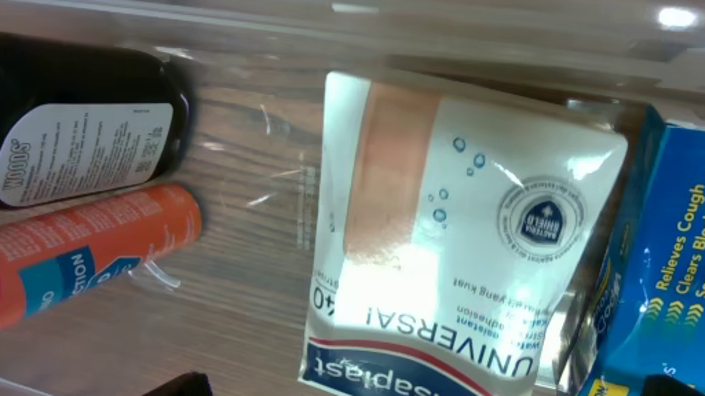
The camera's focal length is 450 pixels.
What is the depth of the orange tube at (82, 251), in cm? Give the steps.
Physical size ≈ 2.5 cm
Endpoints: (65, 211), (95, 283)
Apparent size = √((95 - 65)² + (283 - 211)²) = 78 px
Distance = focal length · physical size / apparent size = 450 · 2.5 / 78 = 14.4 cm
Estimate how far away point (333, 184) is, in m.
0.13
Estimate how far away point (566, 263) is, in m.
0.12
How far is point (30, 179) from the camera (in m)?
0.13
